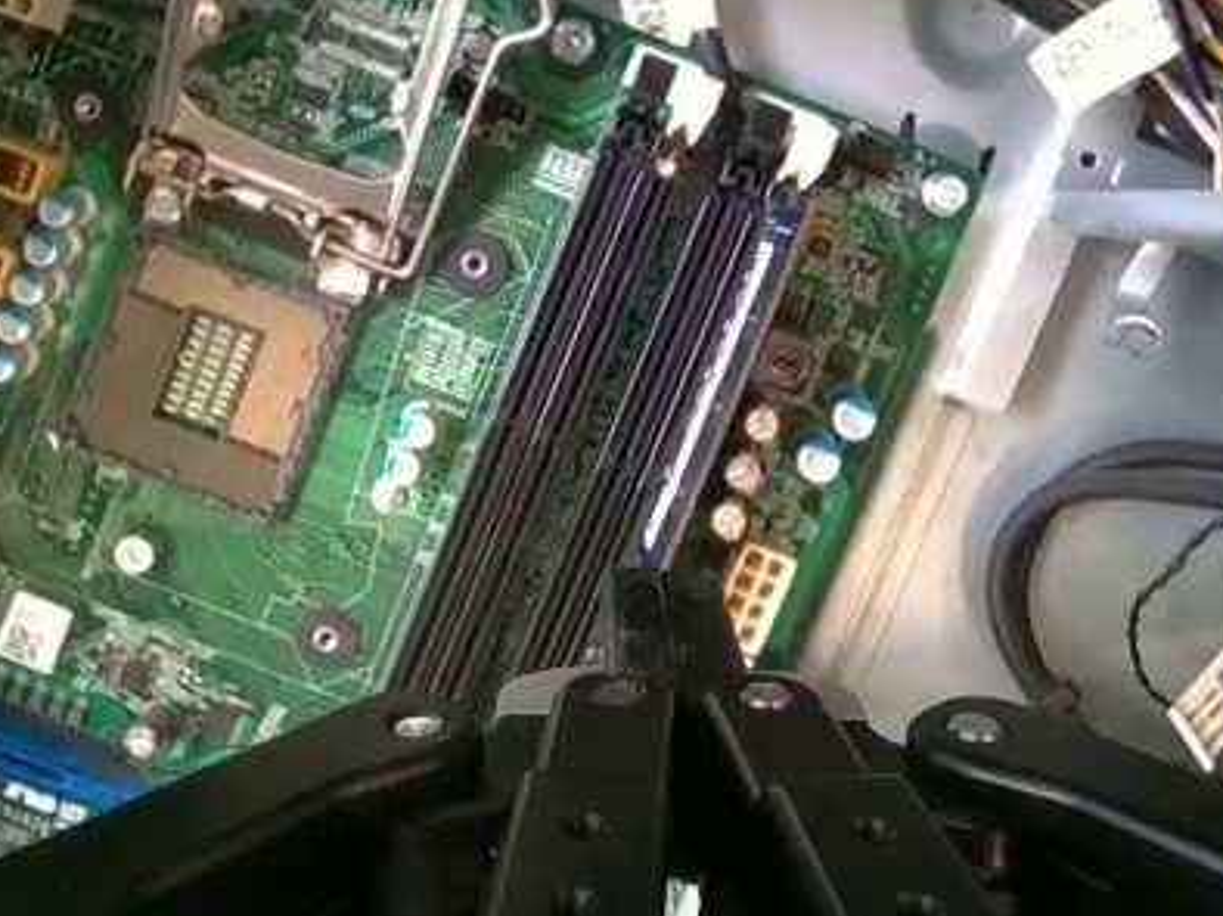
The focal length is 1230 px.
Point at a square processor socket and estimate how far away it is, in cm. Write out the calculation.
Location: (212, 371)
Edge pixels: (104, 337), (316, 417)
Size in the image = sqrt((316 - 104)**2 + (417 - 337)**2) = 227 px
True size ~ 4.1 cm
Depth = focal length * true size / size in the image = 1230 * 4.1 / 227 = 22.2 cm
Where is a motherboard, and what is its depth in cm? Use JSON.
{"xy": [162, 318], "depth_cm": 22.1}
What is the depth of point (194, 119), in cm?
21.2
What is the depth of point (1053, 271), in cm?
22.8
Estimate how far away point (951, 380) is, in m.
0.232
